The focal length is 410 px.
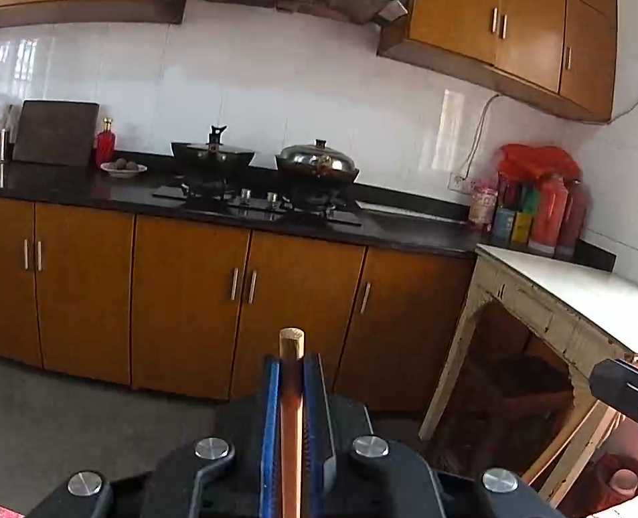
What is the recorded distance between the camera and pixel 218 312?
135.6cm

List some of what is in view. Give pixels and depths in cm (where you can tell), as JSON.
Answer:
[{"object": "pale wooden chopstick", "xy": [291, 472]}, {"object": "pale side table", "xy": [609, 311], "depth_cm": 87.4}]

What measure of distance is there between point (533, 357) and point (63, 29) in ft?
8.079

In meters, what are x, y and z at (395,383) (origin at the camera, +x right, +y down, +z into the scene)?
(0.303, 0.487, 1.554)

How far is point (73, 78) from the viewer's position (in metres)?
1.528

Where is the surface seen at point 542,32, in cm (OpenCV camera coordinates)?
(97.8, -97.0, 139.4)

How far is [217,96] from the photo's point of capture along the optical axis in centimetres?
166.1

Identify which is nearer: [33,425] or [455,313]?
[33,425]

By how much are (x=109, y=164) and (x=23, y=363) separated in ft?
3.013

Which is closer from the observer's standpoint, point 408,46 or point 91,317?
point 91,317

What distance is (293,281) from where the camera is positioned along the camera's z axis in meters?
1.357

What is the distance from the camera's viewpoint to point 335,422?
3.57 inches

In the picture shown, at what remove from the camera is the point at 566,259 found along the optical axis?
5.573ft

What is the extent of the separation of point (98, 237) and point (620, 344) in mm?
1468

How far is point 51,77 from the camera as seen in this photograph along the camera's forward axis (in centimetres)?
150.6

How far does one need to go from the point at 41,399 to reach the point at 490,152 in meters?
2.274

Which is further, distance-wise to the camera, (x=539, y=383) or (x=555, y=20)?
(x=555, y=20)

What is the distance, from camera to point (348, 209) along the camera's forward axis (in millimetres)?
1676
